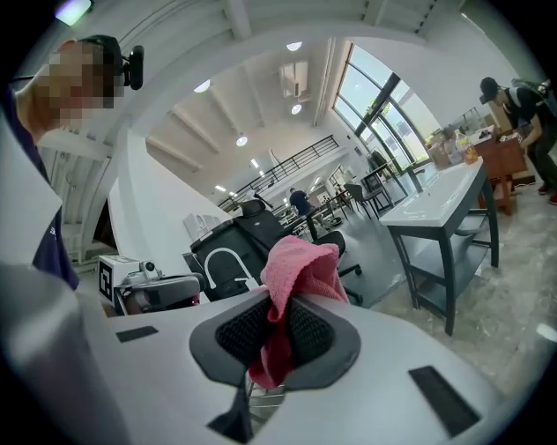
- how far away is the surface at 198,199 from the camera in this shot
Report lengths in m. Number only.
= 3.100
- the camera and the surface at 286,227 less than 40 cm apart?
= No
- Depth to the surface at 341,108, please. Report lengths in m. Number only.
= 4.436
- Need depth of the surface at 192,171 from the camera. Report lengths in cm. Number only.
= 580.6
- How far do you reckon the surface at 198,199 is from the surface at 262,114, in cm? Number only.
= 485.5
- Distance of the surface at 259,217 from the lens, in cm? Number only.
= 123.3
